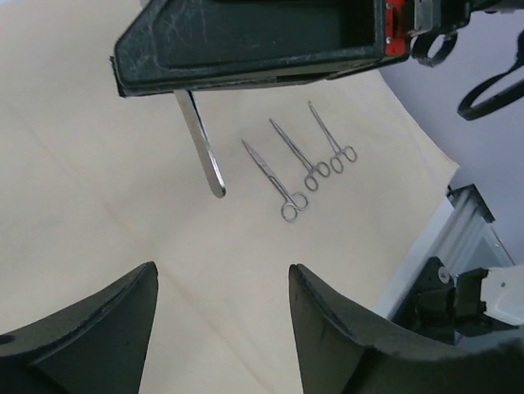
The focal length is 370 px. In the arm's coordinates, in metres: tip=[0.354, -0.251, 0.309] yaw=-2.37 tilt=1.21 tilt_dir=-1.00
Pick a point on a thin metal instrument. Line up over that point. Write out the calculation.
Thin metal instrument: pixel (297, 201)
Going straight down, the gripper lands at: (107, 306)
Gap right in the picture ≈ 0.250 m
Gap up in the picture ≈ 0.161 m
Picture right, in the arm's axes = (cos(yaw), sin(yaw)) = (cos(-2.37), sin(-2.37)) = (-0.717, -0.697)
Picture up, in the arm's axes = (-sin(yaw), cos(yaw)) = (0.697, -0.717)
Move = gap right × picture right + gap up × picture up = 0.250 × (-0.717, -0.697) + 0.161 × (0.697, -0.717) = (-0.067, -0.290) m
Goal = tip + move = (0.354, -0.251) + (-0.067, -0.290) = (0.287, -0.541) m
Length of the move = √((-0.067)² + (-0.290)²) = 0.298 m
Lined up before moving (within 0.02 m)? 0.298 ≥ 0.02, so no
